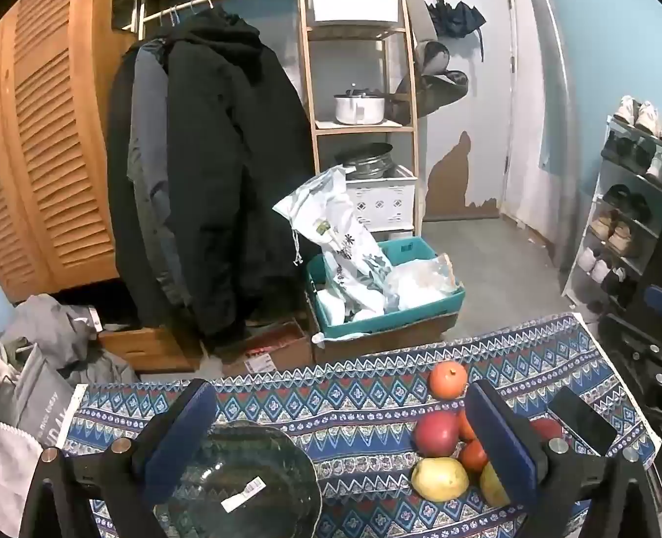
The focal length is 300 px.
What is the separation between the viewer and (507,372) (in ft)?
1.508

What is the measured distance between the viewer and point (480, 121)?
4.855ft

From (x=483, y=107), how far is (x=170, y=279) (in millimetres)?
1796

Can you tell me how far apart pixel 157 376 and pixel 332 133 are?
993 millimetres

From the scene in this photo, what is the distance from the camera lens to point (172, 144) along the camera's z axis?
501 mm

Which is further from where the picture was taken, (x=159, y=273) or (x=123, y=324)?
(x=123, y=324)

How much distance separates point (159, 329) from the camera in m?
0.810

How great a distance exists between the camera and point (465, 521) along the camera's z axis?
259 mm

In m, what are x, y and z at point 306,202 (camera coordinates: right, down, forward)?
(-0.051, -0.139, 0.618)

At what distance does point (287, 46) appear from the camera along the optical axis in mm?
835

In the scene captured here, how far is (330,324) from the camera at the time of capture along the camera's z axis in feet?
2.237

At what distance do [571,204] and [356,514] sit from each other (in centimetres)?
162.9

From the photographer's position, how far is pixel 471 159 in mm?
1615

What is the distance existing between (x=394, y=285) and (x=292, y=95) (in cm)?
62.4

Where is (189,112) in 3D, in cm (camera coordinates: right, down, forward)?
(-28.0, -31.7, 49.3)

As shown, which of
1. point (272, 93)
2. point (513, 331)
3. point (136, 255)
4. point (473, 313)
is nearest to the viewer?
point (513, 331)

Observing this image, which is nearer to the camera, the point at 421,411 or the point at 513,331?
the point at 421,411

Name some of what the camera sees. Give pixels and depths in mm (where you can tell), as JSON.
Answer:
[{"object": "empty glass bowl", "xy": [243, 503]}, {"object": "black phone", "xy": [581, 425], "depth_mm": 324}, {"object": "pear", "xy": [440, 479], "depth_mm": 278}]
